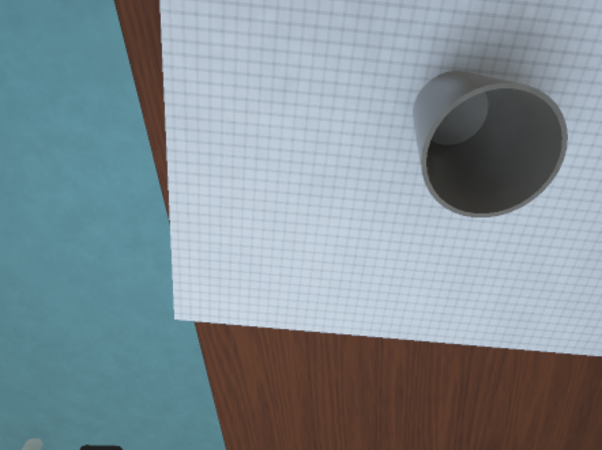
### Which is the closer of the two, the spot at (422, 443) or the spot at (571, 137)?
The spot at (571, 137).

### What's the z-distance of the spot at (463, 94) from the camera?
10.2 inches.

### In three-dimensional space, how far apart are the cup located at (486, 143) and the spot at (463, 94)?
3.8 inches.

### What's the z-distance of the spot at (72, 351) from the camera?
58.3 inches.

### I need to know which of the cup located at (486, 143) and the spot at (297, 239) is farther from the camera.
The spot at (297, 239).

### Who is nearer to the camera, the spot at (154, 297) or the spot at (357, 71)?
The spot at (357, 71).

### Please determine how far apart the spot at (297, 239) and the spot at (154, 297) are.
41.9 inches.

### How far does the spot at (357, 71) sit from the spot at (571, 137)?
6.8 inches.

